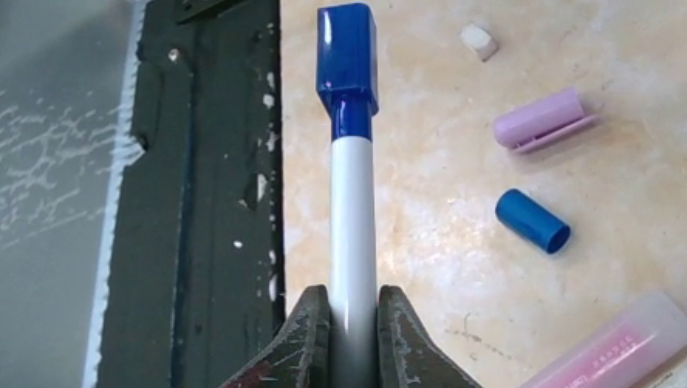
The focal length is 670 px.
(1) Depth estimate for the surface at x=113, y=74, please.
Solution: Roughly 50.6 cm
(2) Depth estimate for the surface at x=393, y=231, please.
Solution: Roughly 32.8 cm
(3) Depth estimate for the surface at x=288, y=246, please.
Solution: Roughly 35.6 cm
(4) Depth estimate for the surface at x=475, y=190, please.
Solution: Roughly 31.4 cm
